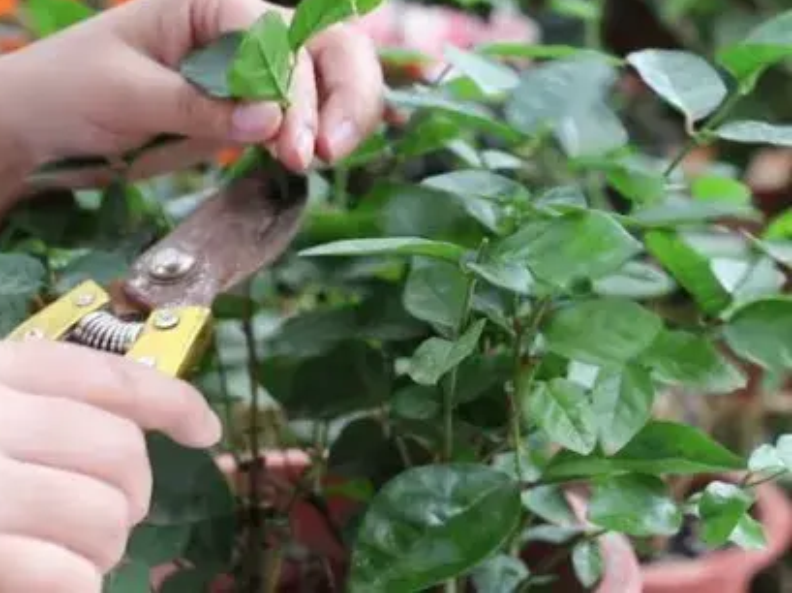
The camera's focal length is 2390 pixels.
The pruning shears at (182, 278) — depth, in centimeters?
79.3
The shear spring at (107, 332) — depth, in centimeters?
75.1
The green leaf at (651, 456) — depth, in centimeters?
79.2
The length of the green leaf at (651, 456) is what, in centimeters?
6.4
For my lab report, what is the width of the shear spring at (107, 332), in centimeters?
1.2
